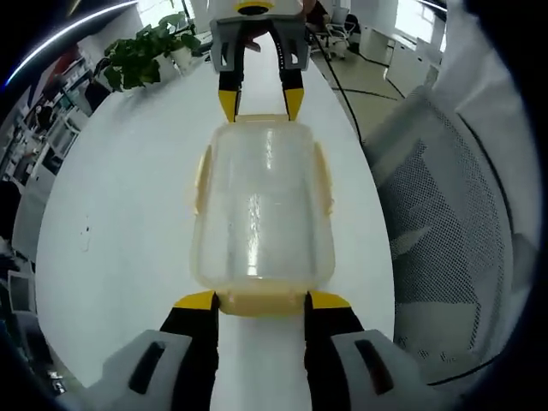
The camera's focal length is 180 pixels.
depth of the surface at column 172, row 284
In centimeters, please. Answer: 21.5 cm
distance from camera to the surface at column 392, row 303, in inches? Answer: 7.1 in
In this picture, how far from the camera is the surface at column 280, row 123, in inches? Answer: 7.4 in
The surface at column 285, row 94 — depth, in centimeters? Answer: 16.3 cm
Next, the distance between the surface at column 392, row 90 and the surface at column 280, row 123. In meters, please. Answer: 2.726 m
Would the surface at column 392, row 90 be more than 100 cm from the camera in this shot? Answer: Yes
